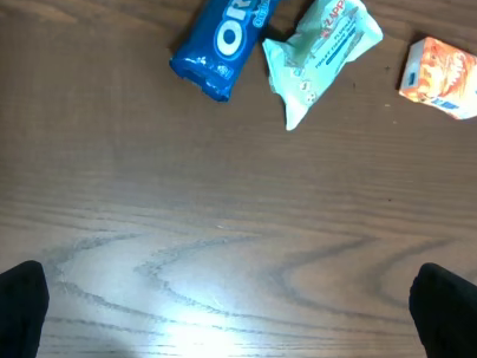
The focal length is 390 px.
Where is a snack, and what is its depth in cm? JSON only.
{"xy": [338, 31], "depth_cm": 31.3}
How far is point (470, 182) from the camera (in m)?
0.380
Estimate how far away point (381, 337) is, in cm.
36.7
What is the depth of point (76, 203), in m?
0.330
